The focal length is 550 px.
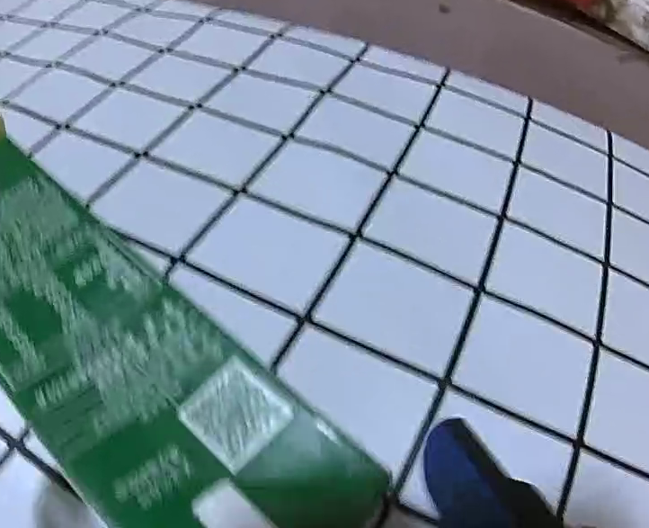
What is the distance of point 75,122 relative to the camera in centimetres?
22.0

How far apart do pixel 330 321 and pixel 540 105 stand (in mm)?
179

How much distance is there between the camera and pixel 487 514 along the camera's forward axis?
0.085m

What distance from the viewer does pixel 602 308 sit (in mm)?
180

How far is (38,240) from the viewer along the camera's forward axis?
10.4 cm

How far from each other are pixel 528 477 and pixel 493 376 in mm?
32

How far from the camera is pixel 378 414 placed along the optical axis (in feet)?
0.479

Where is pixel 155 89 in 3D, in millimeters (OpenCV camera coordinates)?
(-76, -82, 241)

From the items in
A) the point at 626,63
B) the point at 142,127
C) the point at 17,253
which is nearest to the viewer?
the point at 17,253

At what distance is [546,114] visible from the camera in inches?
10.18

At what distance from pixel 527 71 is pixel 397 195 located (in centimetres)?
17.0

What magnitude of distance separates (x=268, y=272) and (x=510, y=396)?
84mm

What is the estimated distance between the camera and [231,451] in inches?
3.23

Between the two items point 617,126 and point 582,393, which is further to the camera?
point 617,126

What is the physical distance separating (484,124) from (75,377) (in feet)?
0.703

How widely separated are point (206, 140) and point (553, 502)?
0.180m

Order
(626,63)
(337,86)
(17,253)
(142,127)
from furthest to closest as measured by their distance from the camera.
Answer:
(626,63) > (337,86) > (142,127) > (17,253)

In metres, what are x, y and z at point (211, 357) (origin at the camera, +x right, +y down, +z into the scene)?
(-0.019, 0.016, 0.093)

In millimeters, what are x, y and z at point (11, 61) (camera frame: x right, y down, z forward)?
(-168, -115, 255)

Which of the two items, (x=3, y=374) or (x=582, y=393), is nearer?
(x=3, y=374)

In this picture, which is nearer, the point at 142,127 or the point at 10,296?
the point at 10,296

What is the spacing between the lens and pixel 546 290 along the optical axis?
182 mm

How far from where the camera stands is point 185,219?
7.35 inches
